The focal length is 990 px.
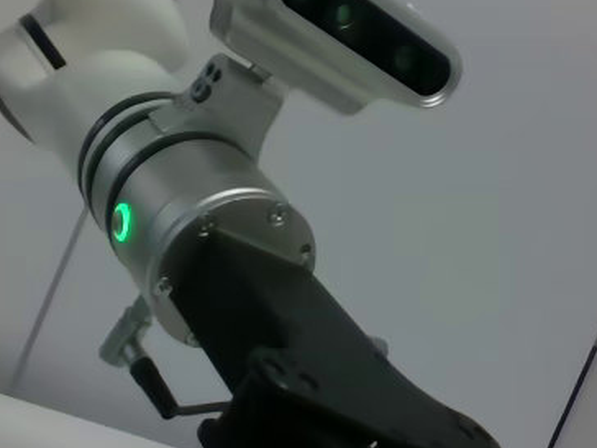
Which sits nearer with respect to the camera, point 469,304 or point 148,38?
point 148,38

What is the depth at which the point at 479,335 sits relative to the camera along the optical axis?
0.877 metres

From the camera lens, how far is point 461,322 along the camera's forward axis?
0.870 meters

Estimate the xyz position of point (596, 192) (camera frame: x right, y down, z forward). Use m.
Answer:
(0.262, -0.027, 0.879)

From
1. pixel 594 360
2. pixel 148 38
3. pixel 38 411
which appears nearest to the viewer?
pixel 148 38

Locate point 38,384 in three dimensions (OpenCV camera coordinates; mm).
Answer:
(-209, 129, 799)

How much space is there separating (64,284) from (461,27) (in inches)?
15.07

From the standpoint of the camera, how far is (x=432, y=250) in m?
0.850

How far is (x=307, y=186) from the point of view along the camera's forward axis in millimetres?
812

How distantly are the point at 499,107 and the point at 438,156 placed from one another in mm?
67

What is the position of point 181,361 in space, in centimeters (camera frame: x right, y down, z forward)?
(-9.8, 11.5, 82.5)

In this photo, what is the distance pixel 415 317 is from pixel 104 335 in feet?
0.869

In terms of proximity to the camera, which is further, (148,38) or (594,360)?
(594,360)

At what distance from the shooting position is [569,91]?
2.800ft

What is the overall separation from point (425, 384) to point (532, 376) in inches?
4.02

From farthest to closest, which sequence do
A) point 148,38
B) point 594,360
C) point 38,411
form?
point 594,360 → point 38,411 → point 148,38

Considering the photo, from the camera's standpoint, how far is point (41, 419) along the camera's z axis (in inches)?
29.60

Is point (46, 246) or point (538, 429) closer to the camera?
point (46, 246)

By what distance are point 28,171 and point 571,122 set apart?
45.4cm

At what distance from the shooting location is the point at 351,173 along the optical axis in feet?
2.686

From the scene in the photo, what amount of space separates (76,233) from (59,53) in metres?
0.362

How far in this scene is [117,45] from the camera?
1.440 feet

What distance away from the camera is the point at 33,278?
2.543 feet
